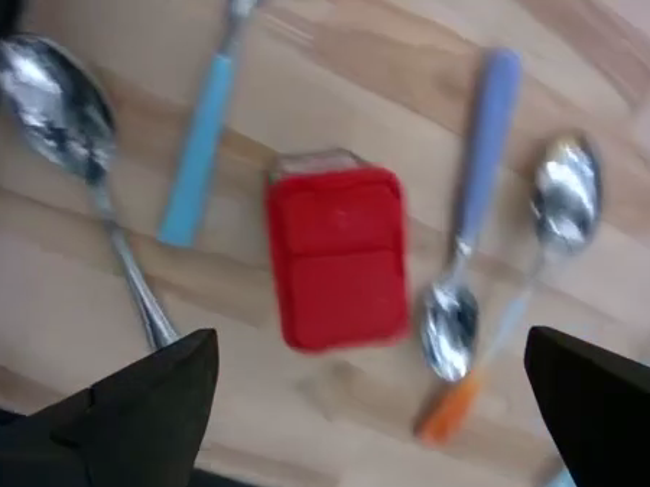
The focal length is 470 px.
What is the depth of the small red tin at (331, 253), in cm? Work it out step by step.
Real size ≈ 4.7 cm
Edge pixels: (272, 258), (405, 249)
Size in pixels = √((405 - 272)² + (258 - 249)²) = 133 px
Depth = focal length · real size / size in pixels = 470 · 4.7 / 133 = 16.6 cm
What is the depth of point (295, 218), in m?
0.16
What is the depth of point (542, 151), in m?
0.24
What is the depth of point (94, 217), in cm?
23.0
